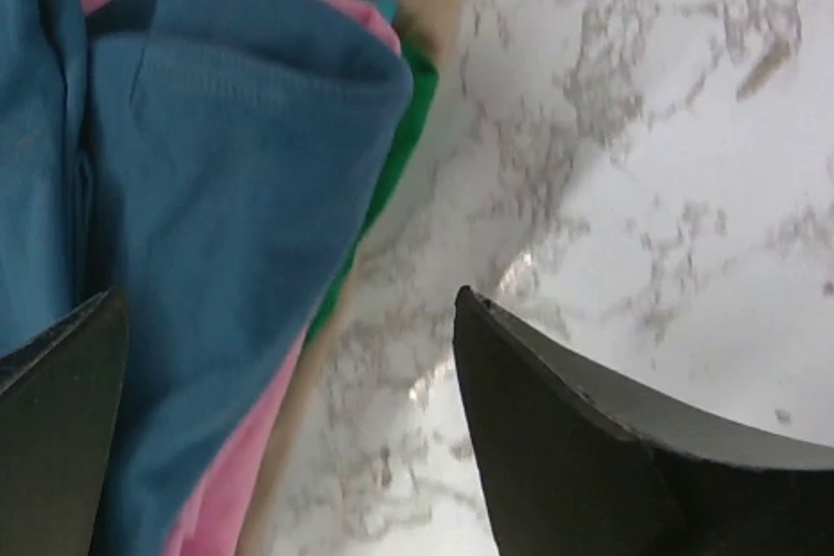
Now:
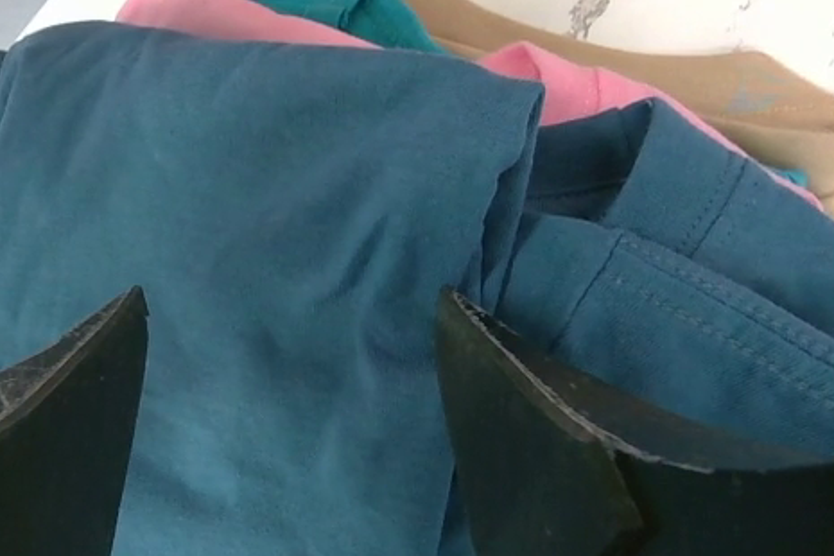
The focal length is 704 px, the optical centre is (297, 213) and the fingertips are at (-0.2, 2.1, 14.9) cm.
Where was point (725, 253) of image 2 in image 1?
[231, 30]
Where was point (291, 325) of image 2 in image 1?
out of view
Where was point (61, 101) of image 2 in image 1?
out of view
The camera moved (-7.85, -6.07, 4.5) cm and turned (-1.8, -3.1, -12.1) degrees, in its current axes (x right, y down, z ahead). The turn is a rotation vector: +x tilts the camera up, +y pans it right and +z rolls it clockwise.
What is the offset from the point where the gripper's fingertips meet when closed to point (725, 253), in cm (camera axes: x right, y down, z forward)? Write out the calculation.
In image 1: (231, 30)
Lens distortion: small
Corrected for the turn = (231, 30) rotated by (1.8, 3.1, 12.1) degrees = (311, 1)
Disparity in x = 311 − 725 = -414 px
Pixels from centre = 311 − 297 = 14 px
Depth = (focal length × move right − pixels from centre × move ahead) / disparity = (704 × (-7.85) − 14 × 4.5) / (-414) = (-5526.4 − 63) / (-414) = -5589.4 / (-414) = 13.5 cm
Right of the camera = (x − centre x) × depth / focal length = (725 − 297) × 13.5 / 704 = 8.2 cm
Down from the camera = (y − centre y) × depth / focal length = (253 − 213) × 13.5 / 704 = 0.8 cm
Offset = (right, down, depth) − fingertips = (8.2, 0.8, 13.5) − (-0.2, 2.1, 14.9) = (8.4, -1.3, -1.4) cm
Is that point where the fingertips would close? no
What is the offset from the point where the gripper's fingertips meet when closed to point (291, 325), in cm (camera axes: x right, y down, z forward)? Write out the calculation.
In image 1: out of view, so can't triangulate
Depth by eye ≈ 16.0 cm
Right of the camera = (x − centre x) × depth / focal length = (291 − 297) × 16.0 / 704 = -0.1 cm
Down from the camera = (y − centre y) × depth / focal length = (325 − 213) × 16.0 / 704 = 2.5 cm
Offset = (right, down, depth) − fingertips = (-0.1, 2.5, 16.0) − (-0.2, 2.1, 14.9) = (0.1, 0.4, 1.1) cm
Is that point where the fingertips would close? maybe
